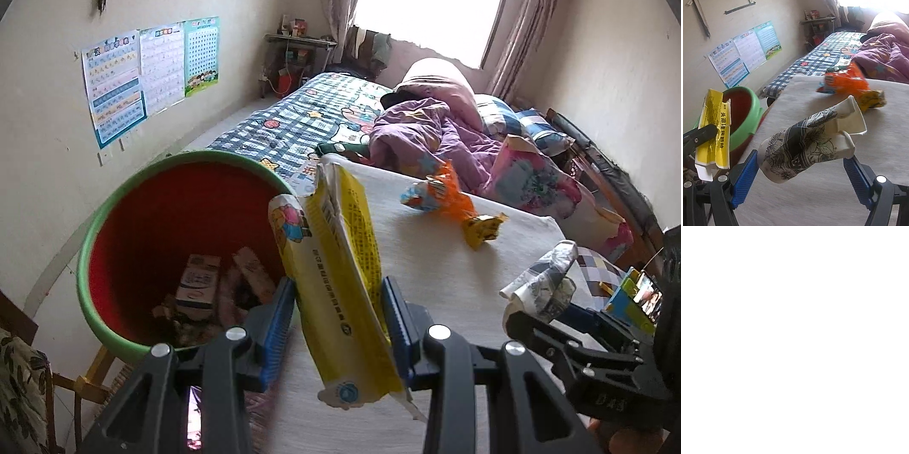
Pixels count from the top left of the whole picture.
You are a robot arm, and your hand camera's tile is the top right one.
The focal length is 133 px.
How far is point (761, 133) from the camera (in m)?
0.287
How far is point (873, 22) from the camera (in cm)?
120.5
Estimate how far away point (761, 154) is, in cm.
10.6
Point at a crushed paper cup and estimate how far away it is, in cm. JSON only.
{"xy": [812, 143], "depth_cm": 9.5}
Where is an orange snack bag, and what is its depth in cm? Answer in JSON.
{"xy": [847, 80], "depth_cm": 27.4}
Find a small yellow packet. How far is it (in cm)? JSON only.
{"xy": [872, 100], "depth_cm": 23.8}
